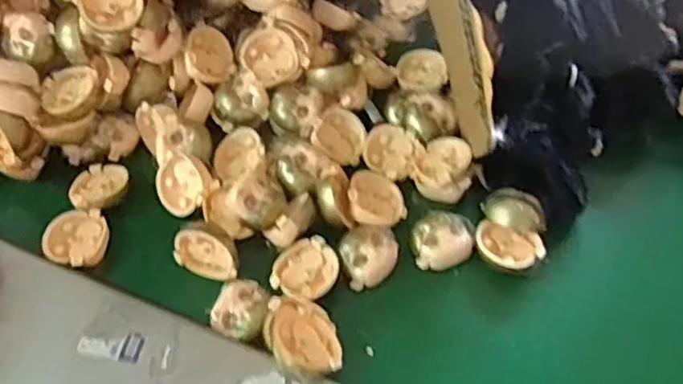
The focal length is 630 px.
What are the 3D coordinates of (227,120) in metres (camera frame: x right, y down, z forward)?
(-0.100, -0.062, 0.553)

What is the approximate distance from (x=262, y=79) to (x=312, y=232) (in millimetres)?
149

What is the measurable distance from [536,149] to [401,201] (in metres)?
0.114

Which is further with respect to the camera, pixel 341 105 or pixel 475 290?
pixel 341 105

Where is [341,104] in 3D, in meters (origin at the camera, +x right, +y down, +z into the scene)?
(0.000, -0.078, 0.559)

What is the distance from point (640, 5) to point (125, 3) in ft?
1.408

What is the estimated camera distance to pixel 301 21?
558mm

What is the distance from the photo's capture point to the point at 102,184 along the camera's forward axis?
1.739ft

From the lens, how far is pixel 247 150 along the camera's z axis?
540mm

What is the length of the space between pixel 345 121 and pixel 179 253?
184 millimetres

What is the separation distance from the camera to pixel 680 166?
0.592 meters

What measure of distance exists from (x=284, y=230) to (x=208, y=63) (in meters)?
0.174

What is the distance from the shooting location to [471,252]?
0.497 meters

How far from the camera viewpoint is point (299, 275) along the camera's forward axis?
19.07 inches

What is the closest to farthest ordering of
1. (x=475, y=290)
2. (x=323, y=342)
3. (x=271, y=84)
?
(x=323, y=342)
(x=475, y=290)
(x=271, y=84)

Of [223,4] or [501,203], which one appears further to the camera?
[223,4]

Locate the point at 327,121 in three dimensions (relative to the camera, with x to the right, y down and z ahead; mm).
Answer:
(-12, -62, 553)

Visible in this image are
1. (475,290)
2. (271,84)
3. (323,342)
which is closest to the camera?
(323,342)

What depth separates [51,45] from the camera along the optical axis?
531mm

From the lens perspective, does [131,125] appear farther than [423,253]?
Yes

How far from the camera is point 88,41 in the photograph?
0.528 meters

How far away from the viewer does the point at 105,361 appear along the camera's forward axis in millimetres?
435

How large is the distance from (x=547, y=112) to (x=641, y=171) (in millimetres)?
159
